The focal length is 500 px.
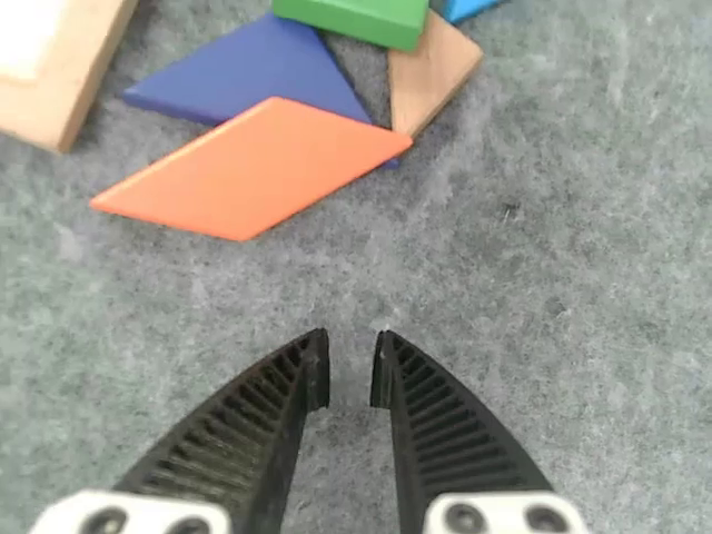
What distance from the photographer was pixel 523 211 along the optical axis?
0.150m

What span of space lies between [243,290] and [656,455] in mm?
141

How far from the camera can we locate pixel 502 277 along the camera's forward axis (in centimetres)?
14.9

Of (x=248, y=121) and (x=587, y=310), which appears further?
(x=587, y=310)

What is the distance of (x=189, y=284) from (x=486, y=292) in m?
0.083

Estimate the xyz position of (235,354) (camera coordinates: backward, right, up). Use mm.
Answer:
(-130, -29, -24)

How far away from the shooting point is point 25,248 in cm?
11.9

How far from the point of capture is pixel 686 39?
0.543 feet

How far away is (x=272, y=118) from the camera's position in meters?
0.115

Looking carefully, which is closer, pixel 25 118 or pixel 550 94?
pixel 25 118

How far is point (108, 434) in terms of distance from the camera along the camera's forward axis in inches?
4.77

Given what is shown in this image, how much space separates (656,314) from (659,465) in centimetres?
4.9

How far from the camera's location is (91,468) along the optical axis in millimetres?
120

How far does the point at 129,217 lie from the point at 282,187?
3.9cm

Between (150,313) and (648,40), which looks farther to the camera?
(648,40)

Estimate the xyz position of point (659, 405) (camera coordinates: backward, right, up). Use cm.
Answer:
(-16.3, 9.9, -4.6)

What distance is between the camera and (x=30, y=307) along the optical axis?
11.9 cm

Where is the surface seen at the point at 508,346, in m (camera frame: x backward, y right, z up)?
(-0.149, 0.047, -0.025)

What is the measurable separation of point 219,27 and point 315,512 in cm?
12.9

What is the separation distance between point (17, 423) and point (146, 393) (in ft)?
0.096

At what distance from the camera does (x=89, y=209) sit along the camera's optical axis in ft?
0.400
